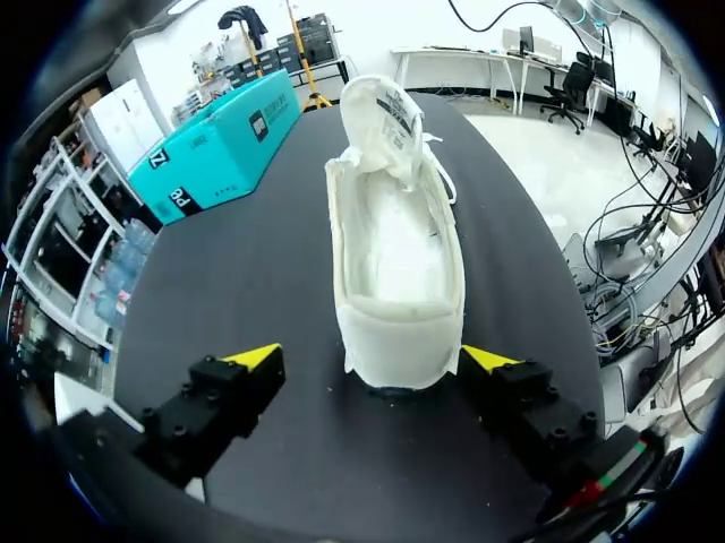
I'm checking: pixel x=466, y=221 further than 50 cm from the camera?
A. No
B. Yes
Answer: A
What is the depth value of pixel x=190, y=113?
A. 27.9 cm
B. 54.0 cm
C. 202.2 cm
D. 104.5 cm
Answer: C
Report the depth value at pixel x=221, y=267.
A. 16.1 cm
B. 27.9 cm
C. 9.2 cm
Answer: B
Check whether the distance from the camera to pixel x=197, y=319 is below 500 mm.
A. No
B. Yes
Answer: B
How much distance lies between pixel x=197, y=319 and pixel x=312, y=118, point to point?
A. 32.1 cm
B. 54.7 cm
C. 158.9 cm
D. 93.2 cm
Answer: B
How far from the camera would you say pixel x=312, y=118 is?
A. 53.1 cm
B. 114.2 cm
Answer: A
